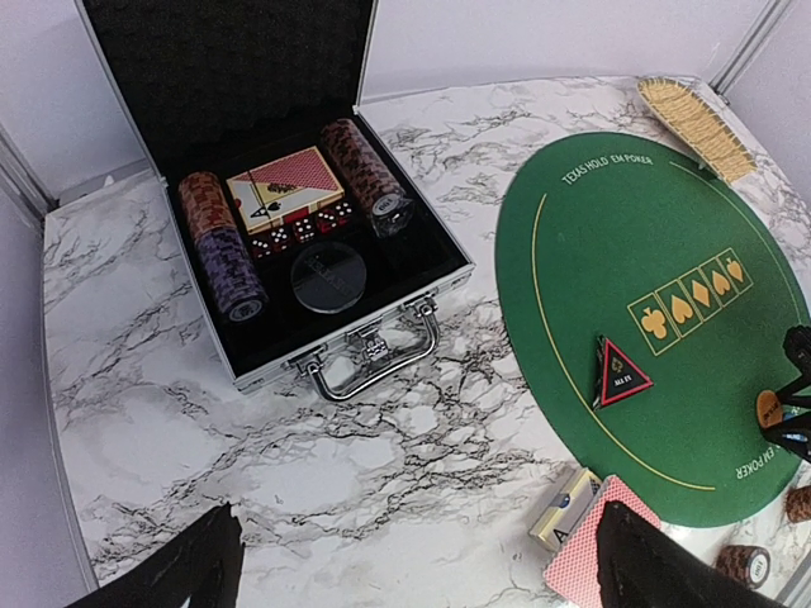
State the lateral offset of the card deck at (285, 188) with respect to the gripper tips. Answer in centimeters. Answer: left 11.3 cm
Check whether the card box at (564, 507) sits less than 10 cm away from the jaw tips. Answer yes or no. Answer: no
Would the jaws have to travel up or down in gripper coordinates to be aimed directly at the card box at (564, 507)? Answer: down
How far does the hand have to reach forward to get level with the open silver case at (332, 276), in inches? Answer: 10.1 in
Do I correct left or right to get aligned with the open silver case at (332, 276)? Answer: left
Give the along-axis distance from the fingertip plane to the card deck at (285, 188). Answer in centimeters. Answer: 30.2 cm
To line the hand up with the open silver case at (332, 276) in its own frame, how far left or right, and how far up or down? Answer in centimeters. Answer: left 6.6 cm, down 2.7 cm
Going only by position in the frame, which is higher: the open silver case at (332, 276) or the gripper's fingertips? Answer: the open silver case at (332, 276)
